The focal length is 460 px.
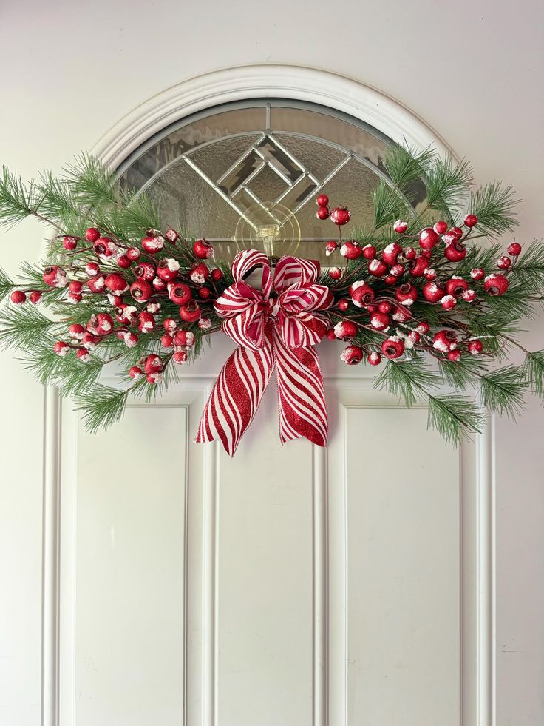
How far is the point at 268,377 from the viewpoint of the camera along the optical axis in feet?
2.70

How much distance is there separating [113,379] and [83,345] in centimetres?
13

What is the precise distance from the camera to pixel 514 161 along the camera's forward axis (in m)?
0.88

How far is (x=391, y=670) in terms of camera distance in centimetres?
87

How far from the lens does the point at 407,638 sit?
87cm

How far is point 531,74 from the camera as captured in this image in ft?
2.89

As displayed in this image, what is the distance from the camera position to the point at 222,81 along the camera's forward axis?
89cm

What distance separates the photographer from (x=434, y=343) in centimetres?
75

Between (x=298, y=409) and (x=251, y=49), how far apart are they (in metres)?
0.70

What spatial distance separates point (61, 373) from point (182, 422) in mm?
234

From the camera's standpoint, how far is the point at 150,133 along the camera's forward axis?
0.90 m

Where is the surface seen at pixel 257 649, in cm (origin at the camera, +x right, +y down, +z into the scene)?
(-3, 54, 87)

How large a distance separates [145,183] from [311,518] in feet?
2.39

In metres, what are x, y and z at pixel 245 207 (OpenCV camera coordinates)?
(-0.05, -0.31, 0.92)

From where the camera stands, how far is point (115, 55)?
2.96 feet

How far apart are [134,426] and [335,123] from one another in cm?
71

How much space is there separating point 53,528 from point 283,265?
2.18 ft

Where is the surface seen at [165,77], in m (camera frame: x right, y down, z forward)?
(-0.21, -0.55, 0.90)
